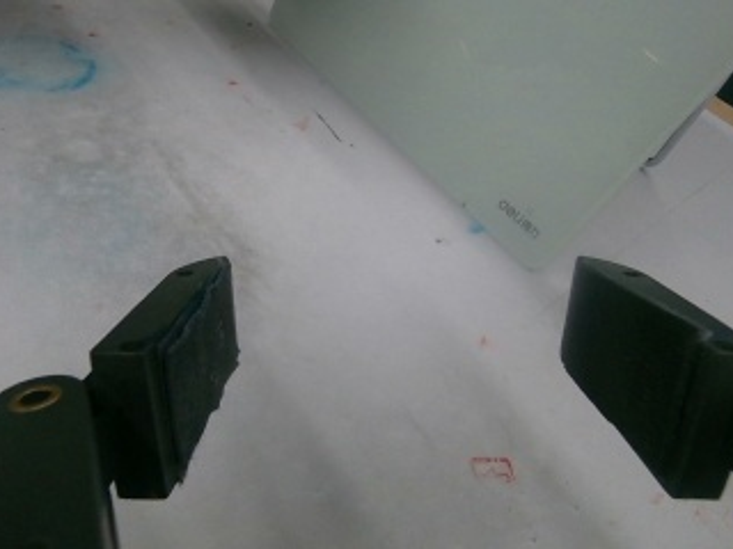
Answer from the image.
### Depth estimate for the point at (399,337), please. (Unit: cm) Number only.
17.6

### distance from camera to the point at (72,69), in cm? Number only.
22.3

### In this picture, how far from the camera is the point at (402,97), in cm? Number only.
23.7

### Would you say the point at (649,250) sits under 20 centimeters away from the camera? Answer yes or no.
No

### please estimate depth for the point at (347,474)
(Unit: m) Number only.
0.141

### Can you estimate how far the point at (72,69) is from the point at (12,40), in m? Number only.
0.033

